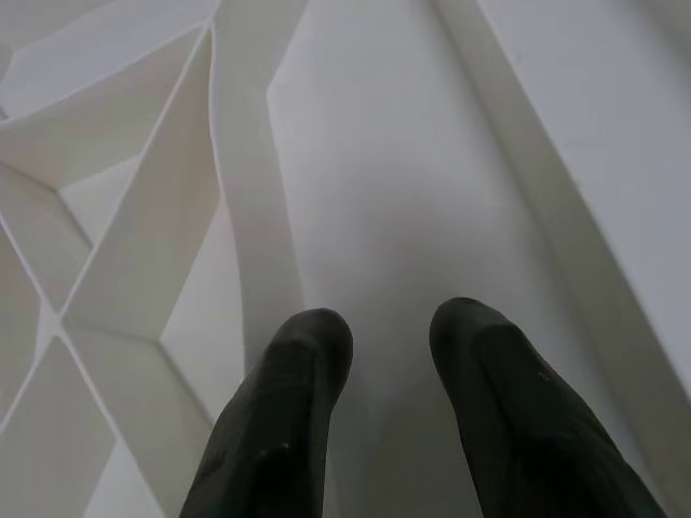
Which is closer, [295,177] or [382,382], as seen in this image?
[382,382]

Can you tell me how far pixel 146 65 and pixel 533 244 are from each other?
0.121 meters

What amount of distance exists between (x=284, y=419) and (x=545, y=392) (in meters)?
0.038

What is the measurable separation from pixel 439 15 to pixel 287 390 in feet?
0.446

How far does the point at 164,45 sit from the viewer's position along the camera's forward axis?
128 millimetres

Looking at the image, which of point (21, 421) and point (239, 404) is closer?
point (239, 404)

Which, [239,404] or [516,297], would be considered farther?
[516,297]

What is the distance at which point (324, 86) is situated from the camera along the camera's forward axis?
15.2cm

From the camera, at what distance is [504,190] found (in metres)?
0.120

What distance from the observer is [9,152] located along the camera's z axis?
0.477ft

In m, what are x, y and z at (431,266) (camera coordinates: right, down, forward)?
(0.022, 0.002, 0.120)

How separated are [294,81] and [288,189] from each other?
0.042 meters

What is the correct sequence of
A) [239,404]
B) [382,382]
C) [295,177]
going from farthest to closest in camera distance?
[295,177] > [382,382] > [239,404]

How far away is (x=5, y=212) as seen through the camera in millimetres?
131

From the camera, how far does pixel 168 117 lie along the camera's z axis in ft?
0.409

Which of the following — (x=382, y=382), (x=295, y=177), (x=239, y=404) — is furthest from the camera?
(x=295, y=177)

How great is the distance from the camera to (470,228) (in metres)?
0.120

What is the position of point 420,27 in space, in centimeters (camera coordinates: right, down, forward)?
(2.4, -7.9, 14.9)

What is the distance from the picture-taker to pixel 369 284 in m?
0.122

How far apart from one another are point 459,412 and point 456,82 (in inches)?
3.99

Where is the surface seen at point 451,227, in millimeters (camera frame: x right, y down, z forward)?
(28, -9, 122)

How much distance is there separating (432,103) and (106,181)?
11.8 cm

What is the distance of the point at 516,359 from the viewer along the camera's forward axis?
2.70 inches
